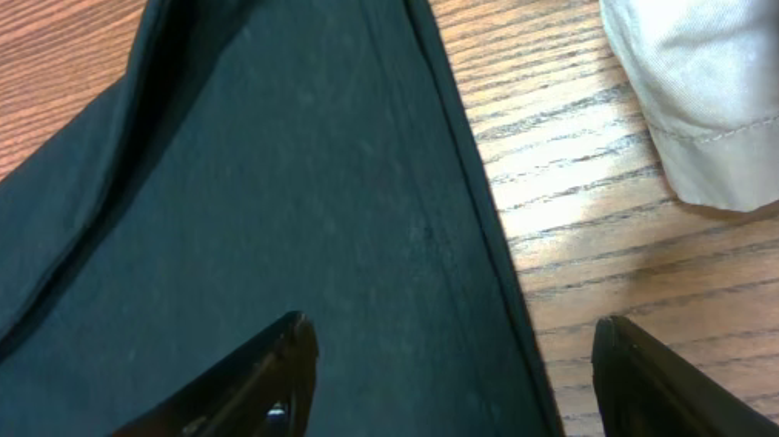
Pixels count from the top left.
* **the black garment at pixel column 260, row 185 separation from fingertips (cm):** 13.0
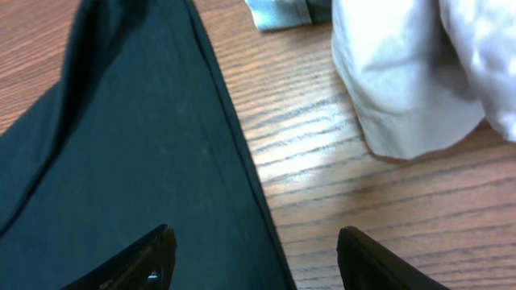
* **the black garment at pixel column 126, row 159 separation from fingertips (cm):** 14.7
